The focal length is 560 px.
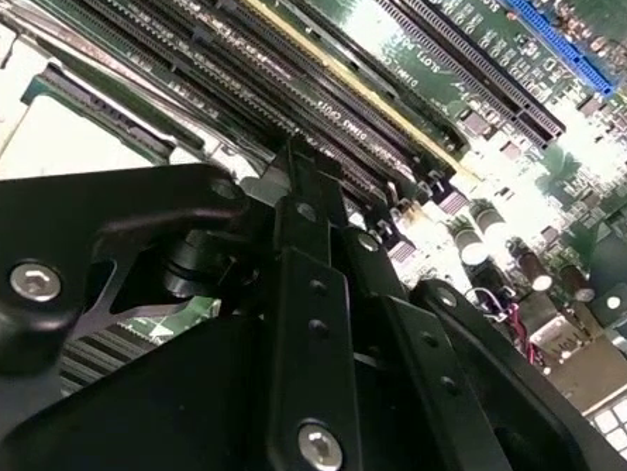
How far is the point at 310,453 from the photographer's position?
64 mm

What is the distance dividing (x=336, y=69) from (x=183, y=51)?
0.133ft

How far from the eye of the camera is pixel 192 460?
63 millimetres

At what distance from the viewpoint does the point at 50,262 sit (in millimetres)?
72

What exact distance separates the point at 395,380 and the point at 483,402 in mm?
25

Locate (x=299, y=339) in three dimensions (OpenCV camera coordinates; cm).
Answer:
(-0.2, 1.4, 7.9)

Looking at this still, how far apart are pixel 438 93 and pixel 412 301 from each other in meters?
0.066

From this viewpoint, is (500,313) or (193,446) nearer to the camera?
(193,446)

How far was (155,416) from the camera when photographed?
0.214ft

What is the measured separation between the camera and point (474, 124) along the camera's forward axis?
16.1 centimetres

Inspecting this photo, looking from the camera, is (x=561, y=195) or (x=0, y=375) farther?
(x=561, y=195)

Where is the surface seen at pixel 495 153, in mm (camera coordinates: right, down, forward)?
(53, -24, 168)

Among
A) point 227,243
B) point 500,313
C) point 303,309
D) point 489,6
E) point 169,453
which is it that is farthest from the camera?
point 500,313

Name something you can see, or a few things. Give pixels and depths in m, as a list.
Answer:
- socket (23,107): 0.142 m

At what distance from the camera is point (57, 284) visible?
7.0 centimetres

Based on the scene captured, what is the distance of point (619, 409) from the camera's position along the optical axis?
0.174 meters

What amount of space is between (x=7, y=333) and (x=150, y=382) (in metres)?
0.018

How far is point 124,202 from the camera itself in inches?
3.61
